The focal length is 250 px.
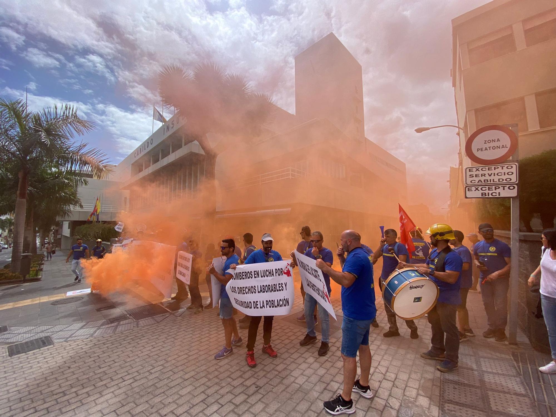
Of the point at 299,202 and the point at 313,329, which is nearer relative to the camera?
the point at 313,329

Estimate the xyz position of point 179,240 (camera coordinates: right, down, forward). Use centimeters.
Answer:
(-402, 131, 1024)

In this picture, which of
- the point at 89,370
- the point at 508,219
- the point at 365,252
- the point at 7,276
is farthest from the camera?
the point at 7,276

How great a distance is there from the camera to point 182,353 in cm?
321

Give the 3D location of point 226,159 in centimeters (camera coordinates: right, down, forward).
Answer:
(-296, -278, 1437)

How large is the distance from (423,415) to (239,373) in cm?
175

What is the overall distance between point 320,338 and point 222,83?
9045 mm

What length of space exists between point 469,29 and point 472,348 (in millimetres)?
12879

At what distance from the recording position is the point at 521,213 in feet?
17.8

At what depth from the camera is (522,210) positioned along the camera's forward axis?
5.32 meters

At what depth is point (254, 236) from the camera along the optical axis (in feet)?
42.6

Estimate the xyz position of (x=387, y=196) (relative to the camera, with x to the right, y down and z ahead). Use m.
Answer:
(10.83, -1.17, 24.80)

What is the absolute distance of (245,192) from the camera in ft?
44.6

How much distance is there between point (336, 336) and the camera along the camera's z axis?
11.8ft

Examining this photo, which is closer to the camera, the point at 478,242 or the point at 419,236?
the point at 478,242

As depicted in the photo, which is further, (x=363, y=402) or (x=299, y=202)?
(x=299, y=202)

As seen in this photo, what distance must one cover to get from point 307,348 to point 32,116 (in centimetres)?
1166

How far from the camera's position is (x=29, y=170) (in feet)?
29.1

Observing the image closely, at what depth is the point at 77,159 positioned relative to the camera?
31.1 ft

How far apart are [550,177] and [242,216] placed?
37.0ft

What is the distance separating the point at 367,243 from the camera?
1692cm

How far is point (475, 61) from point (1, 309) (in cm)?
1713

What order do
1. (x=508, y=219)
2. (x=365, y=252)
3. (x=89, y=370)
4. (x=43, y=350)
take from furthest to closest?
(x=508, y=219) > (x=43, y=350) > (x=89, y=370) > (x=365, y=252)
